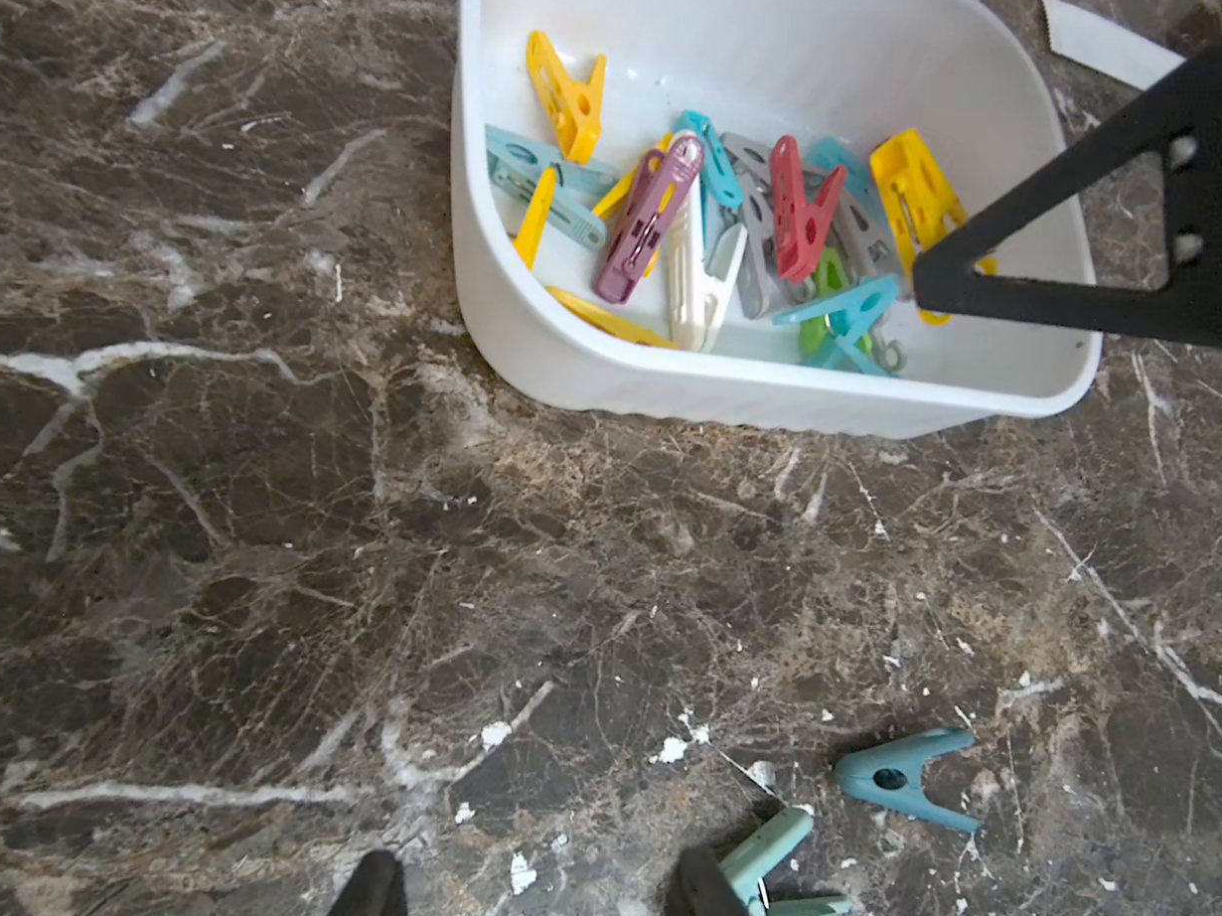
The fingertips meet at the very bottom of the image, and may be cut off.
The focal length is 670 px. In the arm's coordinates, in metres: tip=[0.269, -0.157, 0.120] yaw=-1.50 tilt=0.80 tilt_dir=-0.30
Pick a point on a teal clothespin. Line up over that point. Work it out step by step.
Teal clothespin: pixel (770, 848)
Going straight down, the gripper lands at: (402, 795)
Gap right in the image ≈ 0.118 m
Gap up in the image ≈ -0.018 m
Image right, in the arm's axes = (cos(yaw), sin(yaw)) = (cos(-1.50), sin(-1.50)) = (0.071, -0.997)
Image up, in the arm's axes = (-sin(yaw), cos(yaw)) = (0.997, 0.071)
Move = gap right · image right + gap up · image up = 0.118 · (0.071, -0.997) + (-0.018) · (0.997, 0.071) = (-0.010, -0.119) m
Target = tip + move = (0.269, -0.157) + (-0.010, -0.119) = (0.259, -0.276) m
Distance to move = √((-0.010)² + (-0.119)²) = 0.119 m
Lined up before moving (within 0.02 m)? 0.119 ≥ 0.02, so no
